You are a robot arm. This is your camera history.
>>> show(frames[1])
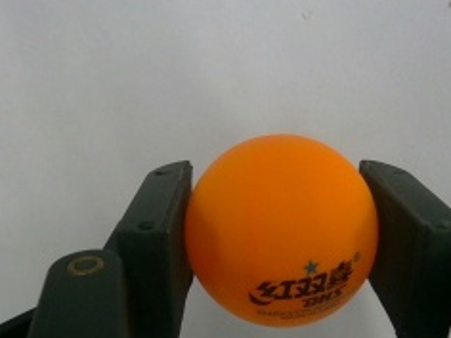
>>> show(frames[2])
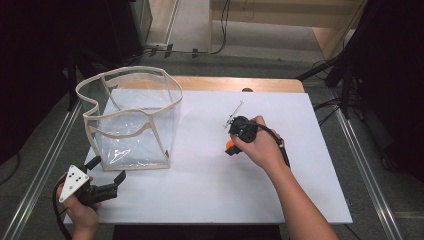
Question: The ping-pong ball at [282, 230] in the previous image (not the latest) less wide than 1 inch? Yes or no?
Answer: No

